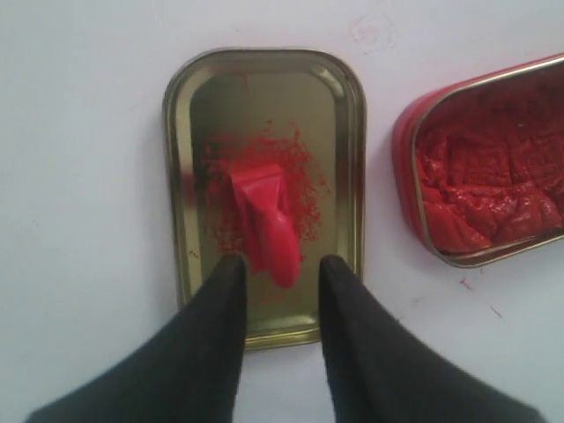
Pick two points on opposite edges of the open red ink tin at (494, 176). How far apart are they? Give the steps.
Physical span: about 8.8 cm
Opposite edges: (469, 81), (515, 253)
Span in pixels = sqrt((515 - 469)^2 + (253 - 81)^2) = 178 px
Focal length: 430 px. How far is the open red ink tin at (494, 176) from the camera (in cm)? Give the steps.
Distance from the camera = focal length * physical span / span in pixels = 430 * 8.8 / 178 = 21.3 cm
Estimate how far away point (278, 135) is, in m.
0.197
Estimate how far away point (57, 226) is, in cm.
18.7
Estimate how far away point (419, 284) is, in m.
0.221
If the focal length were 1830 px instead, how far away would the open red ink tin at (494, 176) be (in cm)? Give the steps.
Distance from the camera = focal length * physical span / span in pixels = 1830 * 8.8 / 178 = 90.5 cm
